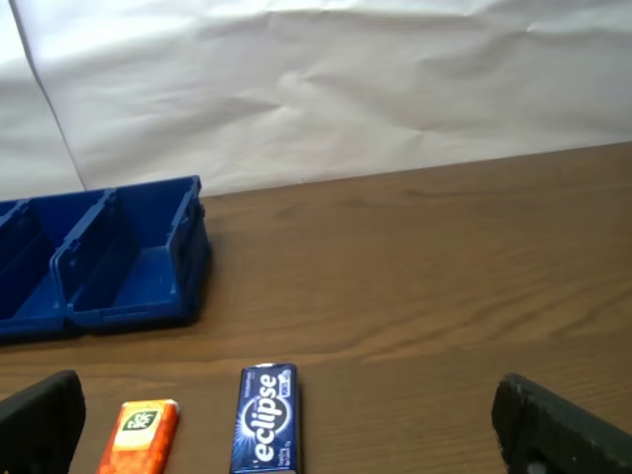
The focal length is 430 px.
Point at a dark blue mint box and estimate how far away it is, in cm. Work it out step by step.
Pixel: (266, 433)
Edges: (236, 418), (299, 418)
Size in the image = 299 − 236 = 63 px
Actual size ≈ 3.9 cm
Distance from the camera = focal length × actual size ÷ size in the image = 430 × 3.9 ÷ 63 = 26.6 cm
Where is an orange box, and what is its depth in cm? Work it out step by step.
Pixel: (134, 454)
Edges: (113, 430), (169, 447)
Size in the image = √((169 − 113)² + (447 − 430)²) = 59 px
Actual size ≈ 3.9 cm
Distance from the camera = focal length × actual size ÷ size in the image = 430 × 3.9 ÷ 59 = 28.4 cm
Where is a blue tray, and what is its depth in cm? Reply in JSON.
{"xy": [38, 265], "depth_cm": 47.3}
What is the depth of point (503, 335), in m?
0.330
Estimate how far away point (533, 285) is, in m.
0.376
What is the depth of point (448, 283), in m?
0.392
